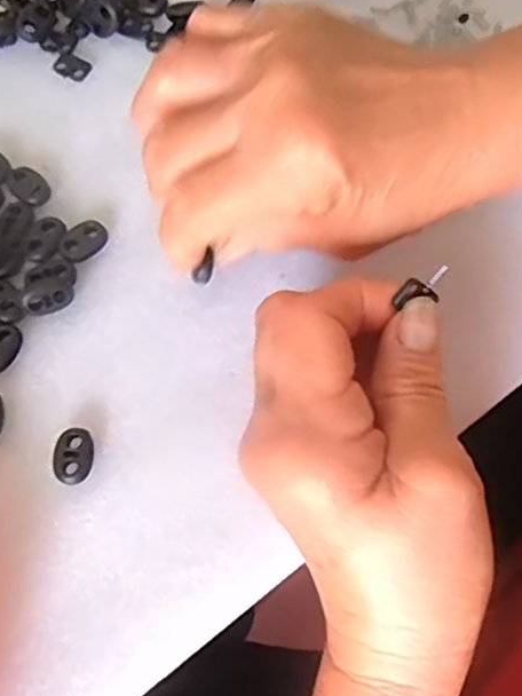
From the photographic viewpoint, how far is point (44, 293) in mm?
306

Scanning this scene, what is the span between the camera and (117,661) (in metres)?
0.254

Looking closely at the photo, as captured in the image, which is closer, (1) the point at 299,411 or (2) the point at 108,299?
(1) the point at 299,411

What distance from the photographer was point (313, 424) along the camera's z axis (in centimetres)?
21.0

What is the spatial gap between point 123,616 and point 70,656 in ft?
0.074

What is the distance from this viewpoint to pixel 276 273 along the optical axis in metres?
0.316

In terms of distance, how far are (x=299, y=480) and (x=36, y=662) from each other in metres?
0.126

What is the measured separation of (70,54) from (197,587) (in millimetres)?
265

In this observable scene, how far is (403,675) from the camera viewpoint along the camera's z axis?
220 mm

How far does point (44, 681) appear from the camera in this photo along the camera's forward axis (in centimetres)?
25.2

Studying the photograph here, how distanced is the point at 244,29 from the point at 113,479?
0.169 m

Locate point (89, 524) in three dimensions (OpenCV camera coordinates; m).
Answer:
(-0.065, 0.067, 0.275)

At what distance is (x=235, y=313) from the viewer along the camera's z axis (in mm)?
309

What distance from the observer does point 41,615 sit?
0.260 metres

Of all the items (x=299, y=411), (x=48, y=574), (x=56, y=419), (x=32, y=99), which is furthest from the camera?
(x=32, y=99)

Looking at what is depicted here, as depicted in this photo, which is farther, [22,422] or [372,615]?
[22,422]

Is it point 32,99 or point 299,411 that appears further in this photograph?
point 32,99

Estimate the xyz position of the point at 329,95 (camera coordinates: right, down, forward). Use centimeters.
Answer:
(2.1, -7.7, 23.3)

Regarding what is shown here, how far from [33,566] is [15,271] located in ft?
0.414

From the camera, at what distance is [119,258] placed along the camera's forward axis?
1.053ft

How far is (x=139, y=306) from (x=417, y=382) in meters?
0.131

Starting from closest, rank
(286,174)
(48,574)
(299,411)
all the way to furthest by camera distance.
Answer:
(299,411) → (286,174) → (48,574)

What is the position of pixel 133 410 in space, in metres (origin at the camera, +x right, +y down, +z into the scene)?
(-0.051, 0.025, 0.294)
